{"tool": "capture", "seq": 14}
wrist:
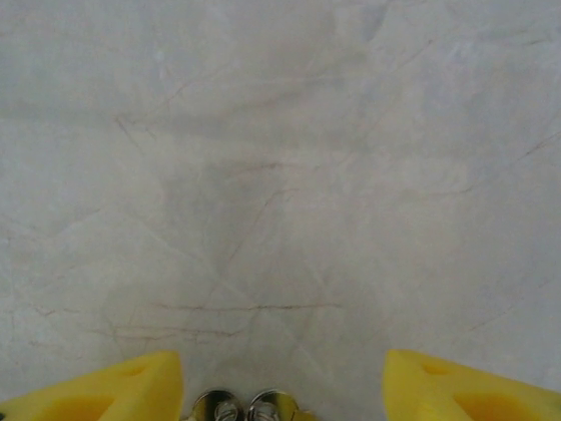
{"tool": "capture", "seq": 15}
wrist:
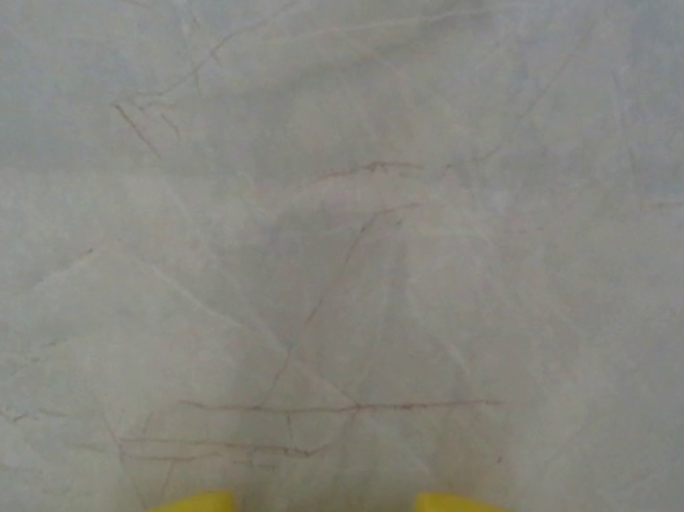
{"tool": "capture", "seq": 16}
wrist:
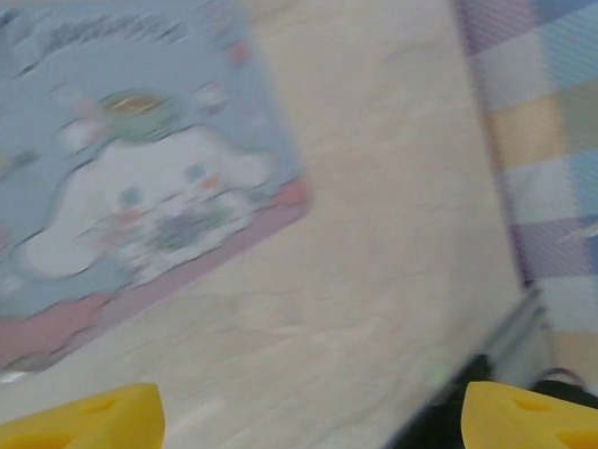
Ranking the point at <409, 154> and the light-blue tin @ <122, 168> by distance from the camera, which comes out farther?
the point at <409, 154>
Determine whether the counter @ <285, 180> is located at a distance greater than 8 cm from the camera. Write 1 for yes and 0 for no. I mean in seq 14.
1
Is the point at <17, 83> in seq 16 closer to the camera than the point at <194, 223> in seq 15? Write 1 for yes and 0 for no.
0
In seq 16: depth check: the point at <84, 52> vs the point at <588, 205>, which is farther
the point at <588, 205>
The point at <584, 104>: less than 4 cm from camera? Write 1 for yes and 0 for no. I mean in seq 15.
0
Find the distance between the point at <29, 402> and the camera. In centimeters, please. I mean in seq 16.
approx. 22.0 cm
